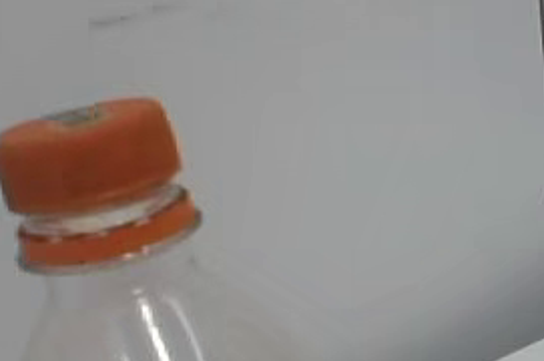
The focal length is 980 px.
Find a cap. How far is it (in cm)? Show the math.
Location: (99, 155)
Edges: (0, 181), (173, 137)
Size in the image = √((173 − 0)² + (181 − 137)²) = 179 px
Real size ≈ 2.9 cm
Distance = focal length × real size / size in the image = 980 × 2.9 / 179 = 15.9 cm
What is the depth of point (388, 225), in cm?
54.5
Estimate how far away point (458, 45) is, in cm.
53.8
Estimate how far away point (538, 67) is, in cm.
56.8
